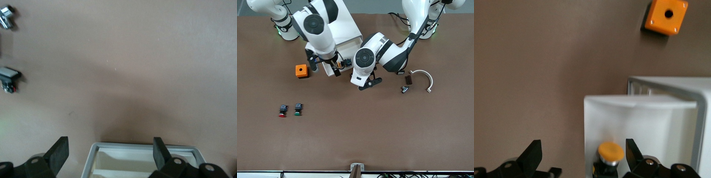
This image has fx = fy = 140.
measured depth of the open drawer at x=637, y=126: 22.3 centimetres
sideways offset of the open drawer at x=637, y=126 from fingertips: Right: 8.0 centimetres
